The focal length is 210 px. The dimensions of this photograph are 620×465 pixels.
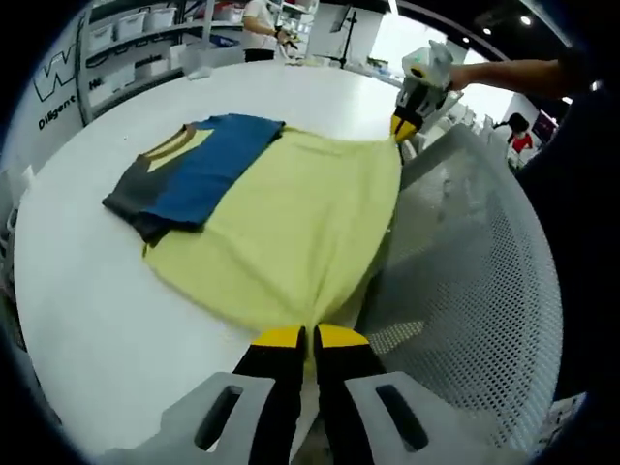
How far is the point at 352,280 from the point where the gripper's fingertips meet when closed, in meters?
0.038

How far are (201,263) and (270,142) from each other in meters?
0.248

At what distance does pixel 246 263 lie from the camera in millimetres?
183

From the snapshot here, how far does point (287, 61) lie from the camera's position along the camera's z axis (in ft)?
4.265

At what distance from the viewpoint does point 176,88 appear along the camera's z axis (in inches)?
22.46

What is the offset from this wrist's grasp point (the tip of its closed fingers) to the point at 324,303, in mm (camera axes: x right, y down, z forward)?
(9, -4, 4)

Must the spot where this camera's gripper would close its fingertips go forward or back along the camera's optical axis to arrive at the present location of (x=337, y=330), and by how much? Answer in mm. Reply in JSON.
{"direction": "back", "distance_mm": 26}

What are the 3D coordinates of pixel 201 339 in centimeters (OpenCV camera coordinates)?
(-9.7, 9.3, 14.0)

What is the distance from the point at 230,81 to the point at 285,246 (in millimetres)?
834

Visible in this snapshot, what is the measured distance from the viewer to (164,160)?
26.0 centimetres

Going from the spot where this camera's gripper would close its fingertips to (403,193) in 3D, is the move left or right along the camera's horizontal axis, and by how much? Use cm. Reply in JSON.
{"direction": "right", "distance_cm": 15.2}

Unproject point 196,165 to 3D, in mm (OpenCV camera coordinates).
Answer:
(-175, -99, 259)

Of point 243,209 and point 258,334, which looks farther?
point 243,209

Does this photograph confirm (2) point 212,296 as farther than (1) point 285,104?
No

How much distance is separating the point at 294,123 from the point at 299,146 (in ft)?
0.391

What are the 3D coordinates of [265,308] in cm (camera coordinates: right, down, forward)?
(-4.0, 6.3, 15.8)

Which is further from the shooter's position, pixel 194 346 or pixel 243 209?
pixel 243 209

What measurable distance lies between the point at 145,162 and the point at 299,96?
511 mm

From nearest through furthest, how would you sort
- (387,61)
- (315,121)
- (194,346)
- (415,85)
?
(194,346) → (415,85) → (315,121) → (387,61)

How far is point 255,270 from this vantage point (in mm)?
179

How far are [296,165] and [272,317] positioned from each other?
8.82 inches

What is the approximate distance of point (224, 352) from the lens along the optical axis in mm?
139

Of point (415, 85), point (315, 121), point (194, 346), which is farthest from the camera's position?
point (315, 121)

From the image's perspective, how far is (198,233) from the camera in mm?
197

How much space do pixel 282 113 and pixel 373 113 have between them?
0.330m

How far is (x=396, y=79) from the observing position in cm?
246.0

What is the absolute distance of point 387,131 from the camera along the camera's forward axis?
0.499 metres
